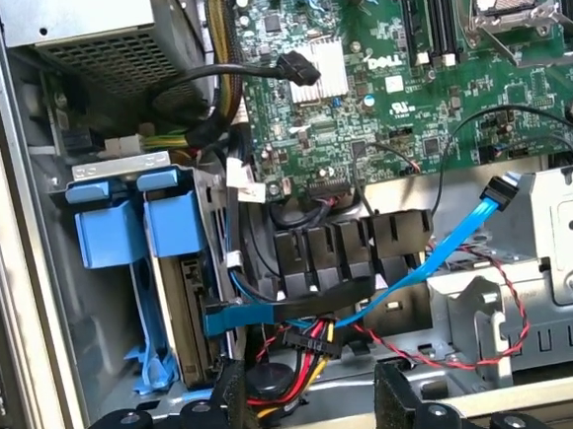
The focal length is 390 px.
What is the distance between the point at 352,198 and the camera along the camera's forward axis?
12.82 inches

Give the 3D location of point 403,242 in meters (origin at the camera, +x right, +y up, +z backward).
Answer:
(0.073, -0.017, -0.244)

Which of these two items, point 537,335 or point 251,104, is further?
point 251,104

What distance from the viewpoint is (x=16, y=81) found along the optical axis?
16.5 centimetres

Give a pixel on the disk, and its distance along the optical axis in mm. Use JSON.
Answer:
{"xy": [187, 321], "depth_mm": 183}

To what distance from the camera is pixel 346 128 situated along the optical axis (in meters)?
0.31

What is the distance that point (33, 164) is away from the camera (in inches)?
6.52

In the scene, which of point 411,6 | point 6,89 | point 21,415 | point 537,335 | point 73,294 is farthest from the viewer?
point 21,415

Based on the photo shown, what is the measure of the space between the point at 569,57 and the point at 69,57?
0.995ft

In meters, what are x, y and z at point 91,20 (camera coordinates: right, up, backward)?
(-0.081, 0.081, -0.160)

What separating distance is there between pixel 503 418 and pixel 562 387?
117mm

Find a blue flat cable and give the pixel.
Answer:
(436, 256)

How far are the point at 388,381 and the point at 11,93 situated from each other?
0.18 metres

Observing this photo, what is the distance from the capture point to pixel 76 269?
0.609 feet

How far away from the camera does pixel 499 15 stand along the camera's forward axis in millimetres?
310

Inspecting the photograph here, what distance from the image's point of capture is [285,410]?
198 mm

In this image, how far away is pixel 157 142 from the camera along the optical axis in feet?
0.77

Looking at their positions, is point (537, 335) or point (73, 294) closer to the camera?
point (73, 294)

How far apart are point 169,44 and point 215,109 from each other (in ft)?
0.19
